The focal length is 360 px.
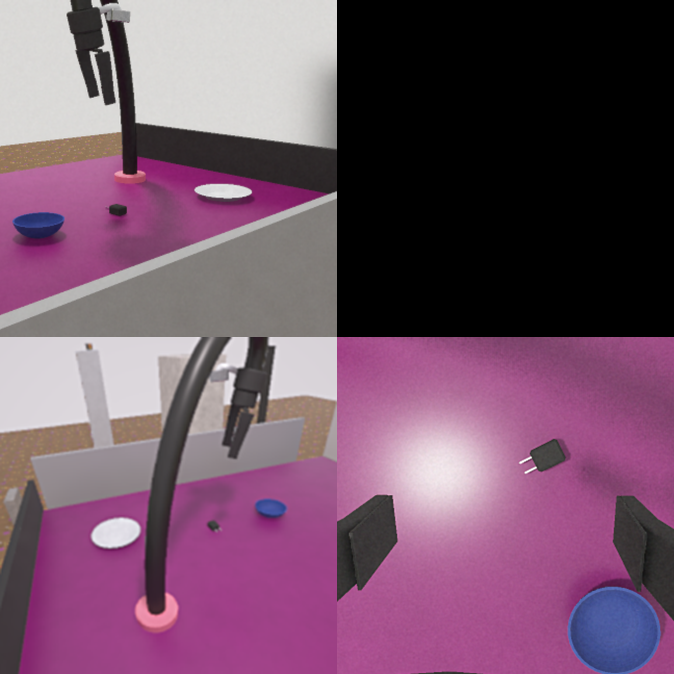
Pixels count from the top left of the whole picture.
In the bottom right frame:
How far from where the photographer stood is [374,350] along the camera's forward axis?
0.417m

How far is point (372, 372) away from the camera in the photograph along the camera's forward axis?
1.382 ft

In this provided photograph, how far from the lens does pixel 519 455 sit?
16.26 inches

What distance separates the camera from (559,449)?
0.387m

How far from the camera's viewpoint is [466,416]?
414 millimetres

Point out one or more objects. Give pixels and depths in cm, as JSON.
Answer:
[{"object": "plug", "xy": [546, 455], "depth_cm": 39.0}, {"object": "bowl", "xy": [614, 631], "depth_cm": 42.4}]

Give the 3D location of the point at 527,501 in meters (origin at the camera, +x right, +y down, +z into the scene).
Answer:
(0.026, -0.005, 0.419)

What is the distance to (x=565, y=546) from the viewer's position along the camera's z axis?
0.421 metres

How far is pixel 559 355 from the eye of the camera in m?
0.391

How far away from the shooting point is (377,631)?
1.533ft

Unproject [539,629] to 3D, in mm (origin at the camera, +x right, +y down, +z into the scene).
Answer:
(41, 147, 440)
